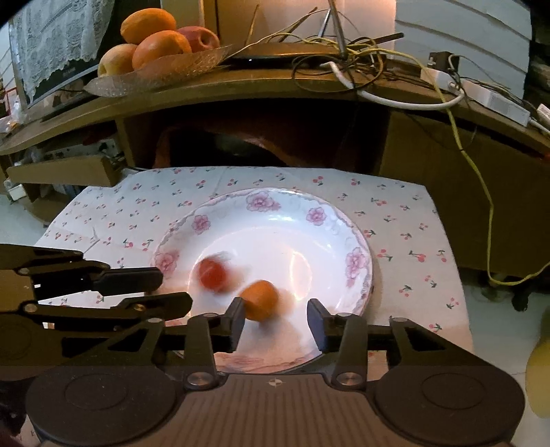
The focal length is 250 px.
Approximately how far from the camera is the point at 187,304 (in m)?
0.160

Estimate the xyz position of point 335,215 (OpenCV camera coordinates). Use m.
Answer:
(0.053, -0.024, 0.225)

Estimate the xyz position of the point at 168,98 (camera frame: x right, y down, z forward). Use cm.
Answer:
(-14.1, -18.8, 27.3)

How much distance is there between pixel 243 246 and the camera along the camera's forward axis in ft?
0.793

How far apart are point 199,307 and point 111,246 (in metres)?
0.160

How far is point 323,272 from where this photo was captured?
21.2 centimetres

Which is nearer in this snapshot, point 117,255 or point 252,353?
point 252,353

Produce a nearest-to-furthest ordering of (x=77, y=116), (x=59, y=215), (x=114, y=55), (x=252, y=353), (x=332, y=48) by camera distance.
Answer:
(x=252, y=353)
(x=114, y=55)
(x=77, y=116)
(x=59, y=215)
(x=332, y=48)

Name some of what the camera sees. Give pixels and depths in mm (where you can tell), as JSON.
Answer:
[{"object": "small orange", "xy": [260, 300]}, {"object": "cherry-print cloth", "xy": [406, 220], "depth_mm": 259}, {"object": "cardboard box", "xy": [65, 172], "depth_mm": 373}, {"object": "red tomato", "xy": [213, 275], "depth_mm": 204}, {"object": "yellow cable", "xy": [474, 165]}]

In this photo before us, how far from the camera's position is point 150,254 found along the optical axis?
0.252m

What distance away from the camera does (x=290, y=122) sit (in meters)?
0.377

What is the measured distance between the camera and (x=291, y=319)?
0.187 meters

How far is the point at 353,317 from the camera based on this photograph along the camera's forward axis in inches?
3.85

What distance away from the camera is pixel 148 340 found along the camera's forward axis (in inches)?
2.80

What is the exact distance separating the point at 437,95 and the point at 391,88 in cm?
7.7

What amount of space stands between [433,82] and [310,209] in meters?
0.233

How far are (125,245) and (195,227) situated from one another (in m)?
0.104

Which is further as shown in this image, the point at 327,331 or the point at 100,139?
the point at 100,139
